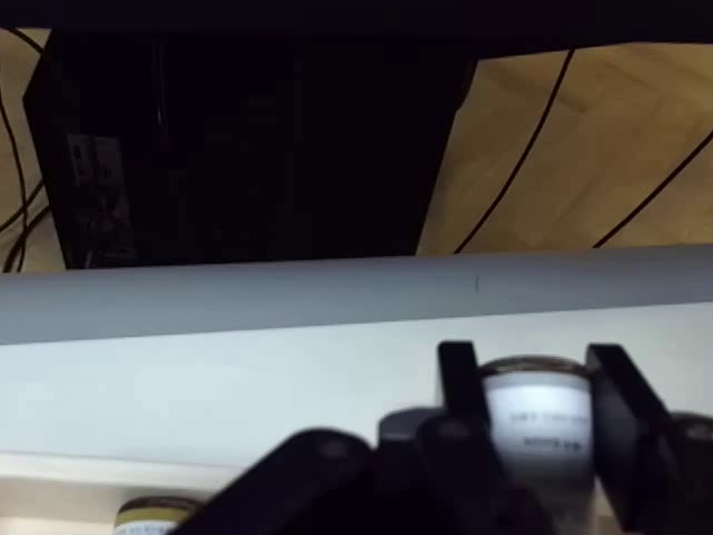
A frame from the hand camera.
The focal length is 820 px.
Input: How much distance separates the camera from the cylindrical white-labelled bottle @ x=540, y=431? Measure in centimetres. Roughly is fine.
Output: About 15 cm.
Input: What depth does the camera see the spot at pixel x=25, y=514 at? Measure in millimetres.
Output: About 200 mm from the camera.
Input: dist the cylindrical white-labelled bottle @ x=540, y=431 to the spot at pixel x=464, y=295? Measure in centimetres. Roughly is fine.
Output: About 12 cm apart.
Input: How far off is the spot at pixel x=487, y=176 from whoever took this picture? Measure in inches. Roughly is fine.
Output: The spot at pixel x=487, y=176 sits about 54 in away.
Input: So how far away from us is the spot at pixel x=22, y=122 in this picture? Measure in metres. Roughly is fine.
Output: Maybe 1.26 m.
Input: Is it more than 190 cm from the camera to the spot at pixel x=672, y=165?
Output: No
